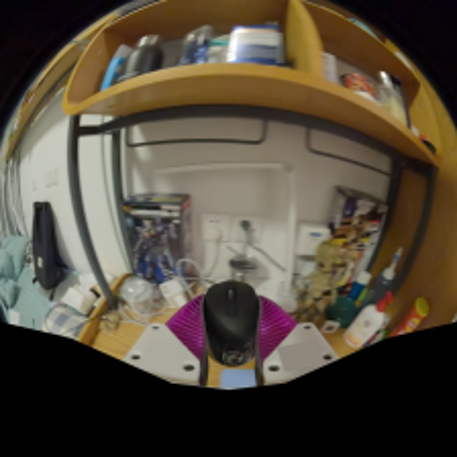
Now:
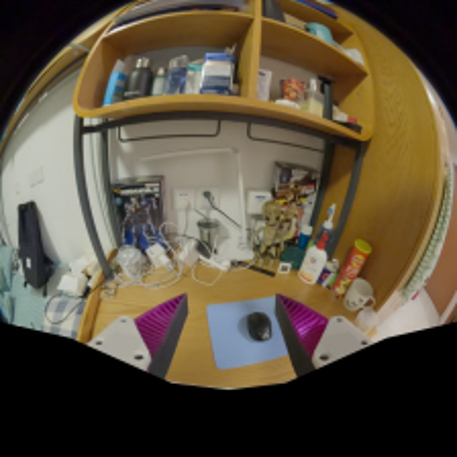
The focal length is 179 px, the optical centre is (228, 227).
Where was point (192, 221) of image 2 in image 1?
[223, 258]
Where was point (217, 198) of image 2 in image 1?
[258, 231]
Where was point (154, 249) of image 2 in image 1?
[169, 286]
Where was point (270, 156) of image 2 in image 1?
[332, 178]
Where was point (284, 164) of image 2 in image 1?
[348, 191]
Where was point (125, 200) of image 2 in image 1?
[137, 222]
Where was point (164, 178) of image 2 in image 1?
[189, 198]
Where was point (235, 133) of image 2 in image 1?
[289, 142]
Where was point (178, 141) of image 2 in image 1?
[210, 150]
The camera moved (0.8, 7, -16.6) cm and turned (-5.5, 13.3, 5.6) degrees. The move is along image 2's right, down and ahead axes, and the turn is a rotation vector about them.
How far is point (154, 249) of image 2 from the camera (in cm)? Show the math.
Match in image 1: (169, 286)
Lens distortion: too large to triangulate
Estimated depth ≈ 62.5 cm
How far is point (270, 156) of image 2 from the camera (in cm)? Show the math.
Match in image 1: (332, 178)
Lens distortion: too large to triangulate
Estimated depth ≈ 63.7 cm
